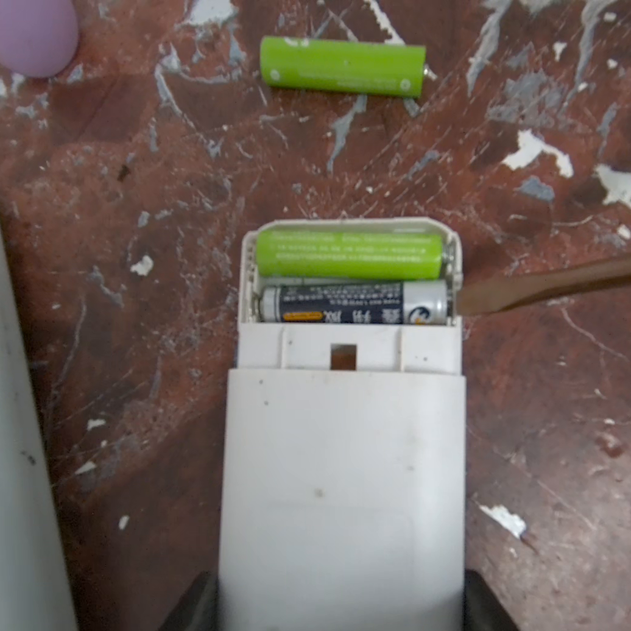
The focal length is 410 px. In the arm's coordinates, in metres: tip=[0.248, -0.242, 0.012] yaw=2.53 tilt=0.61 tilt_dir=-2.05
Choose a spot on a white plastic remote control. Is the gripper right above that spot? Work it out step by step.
White plastic remote control: pixel (341, 475)
Going straight down, the gripper lands at: (339, 601)
Gap right in the picture ≈ 0.001 m
Gap up in the picture ≈ 0.028 m
Picture right, in the arm's axes = (cos(yaw), sin(yaw)) = (cos(2.53), sin(2.53)) = (-0.819, 0.574)
Picture up, in the arm's axes = (-sin(yaw), cos(yaw)) = (-0.574, -0.819)
Move = gap right × picture right + gap up × picture up = 0.001 × (-0.819, 0.574) + 0.028 × (-0.574, -0.819) = (-0.017, -0.022) m
Target = tip + move = (0.248, -0.242) + (-0.017, -0.022) = (0.231, -0.264) m
Length of the move = √((-0.017)² + (-0.022)²) = 0.028 m
Lined up (within 0.02 m)? 0.028 ≥ 0.02, so no
